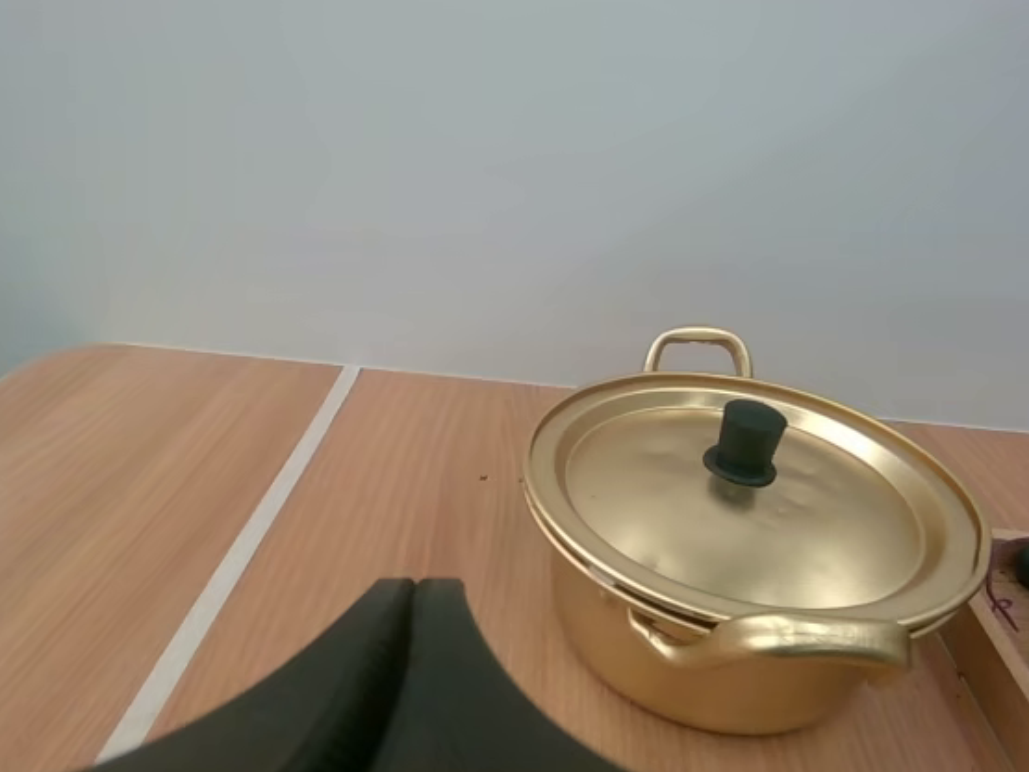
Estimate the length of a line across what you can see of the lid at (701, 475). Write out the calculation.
Physical size ~ 16.6 cm
Opposite edges: (571, 397), (937, 617)
Size in pixels = sqrt((937 - 571)**2 + (617 - 397)**2) = 427 px
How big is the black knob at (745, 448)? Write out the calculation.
Physical size ~ 3.1 cm
Opposite edges: (735, 480), (760, 403)
Size in pixels = sqrt((760 - 735)**2 + (480 - 403)**2) = 81 px
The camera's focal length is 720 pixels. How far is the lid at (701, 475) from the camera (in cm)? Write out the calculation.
Depth = focal length * physical size / size in pixels = 720 * 16.6 / 427 = 28.0 cm
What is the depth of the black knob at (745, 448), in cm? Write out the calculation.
Depth = focal length * physical size / size in pixels = 720 * 3.1 / 81 = 27.6 cm
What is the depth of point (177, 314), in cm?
50.5
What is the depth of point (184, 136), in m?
0.438
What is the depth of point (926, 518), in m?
0.267
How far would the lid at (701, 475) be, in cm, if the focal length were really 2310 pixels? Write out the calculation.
Depth = focal length * physical size / size in pixels = 2310 * 16.6 / 427 = 89.8 cm
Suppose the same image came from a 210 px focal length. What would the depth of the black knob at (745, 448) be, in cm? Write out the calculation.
Depth = focal length * physical size / size in pixels = 210 * 3.1 / 81 = 8.0 cm
